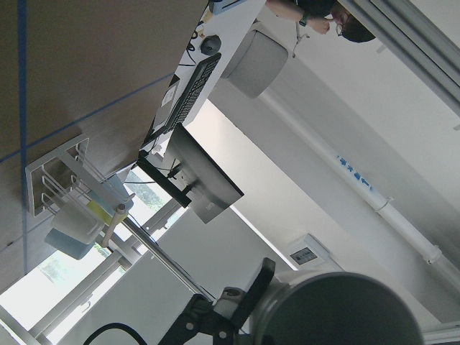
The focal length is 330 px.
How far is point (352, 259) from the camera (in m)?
2.573
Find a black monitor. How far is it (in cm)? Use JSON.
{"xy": [192, 179], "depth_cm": 123.8}
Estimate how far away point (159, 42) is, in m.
0.641
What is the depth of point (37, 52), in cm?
41.2
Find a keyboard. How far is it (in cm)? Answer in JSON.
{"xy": [205, 67], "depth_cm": 126.7}
